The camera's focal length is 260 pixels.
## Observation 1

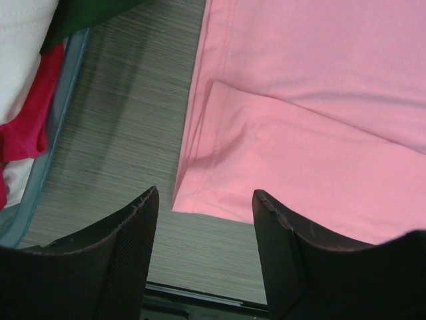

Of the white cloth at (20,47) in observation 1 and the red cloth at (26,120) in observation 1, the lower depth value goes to the white cloth.
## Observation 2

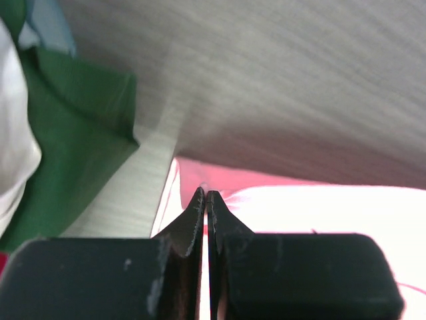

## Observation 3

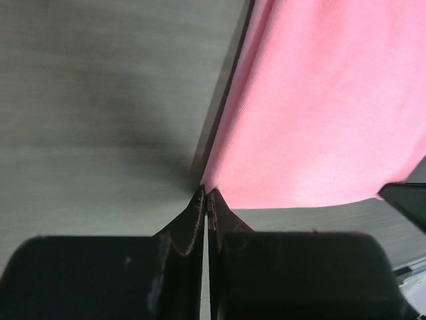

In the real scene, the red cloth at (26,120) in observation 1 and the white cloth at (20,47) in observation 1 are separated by 6.1 cm, point to point.
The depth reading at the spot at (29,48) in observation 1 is 14.9 cm.
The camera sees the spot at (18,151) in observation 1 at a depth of 21.1 cm.
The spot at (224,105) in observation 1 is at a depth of 26.1 cm.
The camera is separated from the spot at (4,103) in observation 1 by 16.0 cm.
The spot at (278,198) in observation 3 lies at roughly 17.4 cm from the camera.
